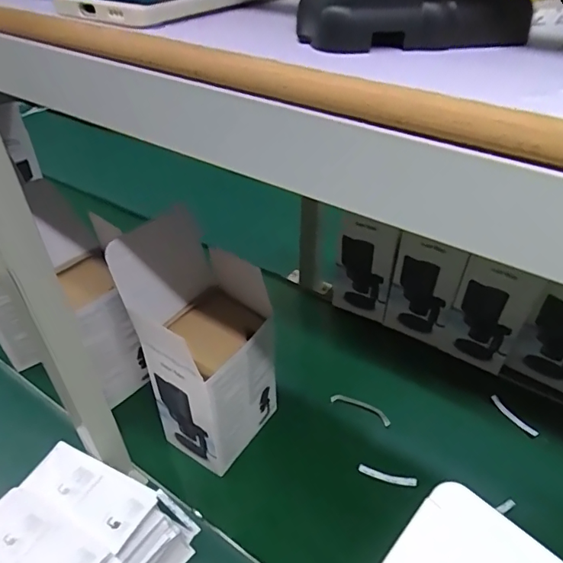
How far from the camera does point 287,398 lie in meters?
0.787

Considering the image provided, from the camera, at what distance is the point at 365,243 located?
2.777 ft

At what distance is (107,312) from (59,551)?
31.3 cm

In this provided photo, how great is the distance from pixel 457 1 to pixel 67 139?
1.070 meters

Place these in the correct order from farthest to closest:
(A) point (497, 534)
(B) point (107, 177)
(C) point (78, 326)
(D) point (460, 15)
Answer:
(B) point (107, 177) → (C) point (78, 326) → (A) point (497, 534) → (D) point (460, 15)

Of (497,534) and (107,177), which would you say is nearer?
(497,534)

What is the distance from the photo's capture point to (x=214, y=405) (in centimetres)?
58.8

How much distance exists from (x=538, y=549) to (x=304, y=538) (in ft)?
1.395

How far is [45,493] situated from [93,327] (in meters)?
0.229

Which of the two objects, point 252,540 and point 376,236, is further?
point 376,236

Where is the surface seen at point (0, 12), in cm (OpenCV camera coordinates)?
(-16.6, -15.9, 28.0)

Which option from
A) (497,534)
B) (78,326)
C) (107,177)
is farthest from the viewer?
(107,177)

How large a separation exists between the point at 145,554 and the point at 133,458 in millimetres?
239

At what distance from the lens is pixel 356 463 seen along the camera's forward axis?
715mm

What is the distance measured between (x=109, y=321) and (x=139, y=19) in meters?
0.536

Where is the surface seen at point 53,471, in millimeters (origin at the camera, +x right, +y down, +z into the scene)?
(-308, 257, 620)

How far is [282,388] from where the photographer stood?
79.2 centimetres

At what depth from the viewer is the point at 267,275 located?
0.955 meters

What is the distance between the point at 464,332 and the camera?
0.824 metres

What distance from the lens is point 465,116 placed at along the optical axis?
160 mm

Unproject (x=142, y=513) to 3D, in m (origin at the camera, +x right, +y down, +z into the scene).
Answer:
(-0.172, 0.287, 0.567)

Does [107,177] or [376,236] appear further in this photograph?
[107,177]

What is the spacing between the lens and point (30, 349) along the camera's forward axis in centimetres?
84.3
